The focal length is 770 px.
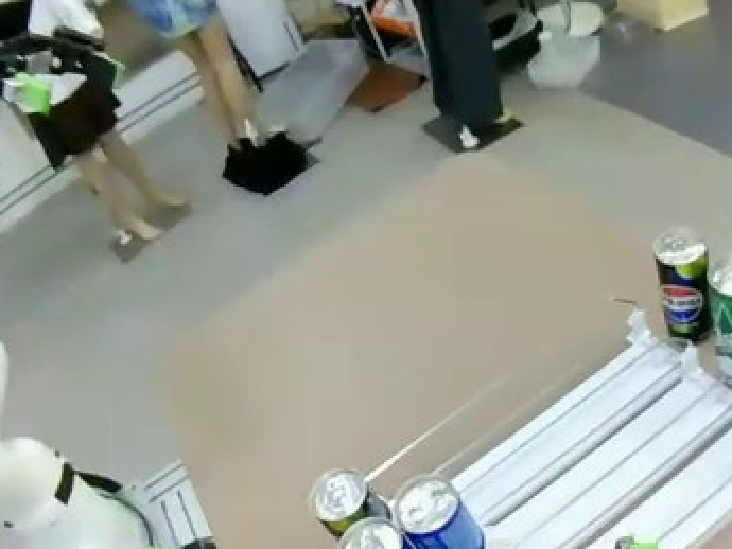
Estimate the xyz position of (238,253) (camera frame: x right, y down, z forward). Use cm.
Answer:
(-48.8, -8.3, 292.0)

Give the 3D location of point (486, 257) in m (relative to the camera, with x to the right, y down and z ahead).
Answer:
(0.151, -0.022, 0.959)

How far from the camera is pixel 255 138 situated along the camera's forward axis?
10.419ft

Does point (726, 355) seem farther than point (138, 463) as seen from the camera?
No

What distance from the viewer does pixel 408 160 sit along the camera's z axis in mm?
2927

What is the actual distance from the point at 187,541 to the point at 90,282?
2527mm

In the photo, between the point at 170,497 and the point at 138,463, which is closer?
the point at 170,497

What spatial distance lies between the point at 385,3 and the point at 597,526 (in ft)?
9.703

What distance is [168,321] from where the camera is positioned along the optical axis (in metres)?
2.779

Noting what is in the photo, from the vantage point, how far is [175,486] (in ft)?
3.558

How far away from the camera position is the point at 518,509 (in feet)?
2.192

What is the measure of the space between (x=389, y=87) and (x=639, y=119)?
1.191 metres

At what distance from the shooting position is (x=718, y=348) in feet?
2.193

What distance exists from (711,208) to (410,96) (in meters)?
1.585

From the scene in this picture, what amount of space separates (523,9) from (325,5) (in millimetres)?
1097

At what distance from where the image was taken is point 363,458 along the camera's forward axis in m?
0.796

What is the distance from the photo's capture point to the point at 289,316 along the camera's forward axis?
3.376ft

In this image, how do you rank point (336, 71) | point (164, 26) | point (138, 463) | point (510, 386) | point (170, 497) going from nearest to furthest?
point (510, 386), point (170, 497), point (138, 463), point (164, 26), point (336, 71)

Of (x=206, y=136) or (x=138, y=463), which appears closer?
(x=138, y=463)

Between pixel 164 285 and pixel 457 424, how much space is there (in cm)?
239.3

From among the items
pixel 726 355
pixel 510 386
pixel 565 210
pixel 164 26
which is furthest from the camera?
pixel 164 26

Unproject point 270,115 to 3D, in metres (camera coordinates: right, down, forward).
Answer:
(-0.416, -0.688, 3.267)

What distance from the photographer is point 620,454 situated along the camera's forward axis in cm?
66.7
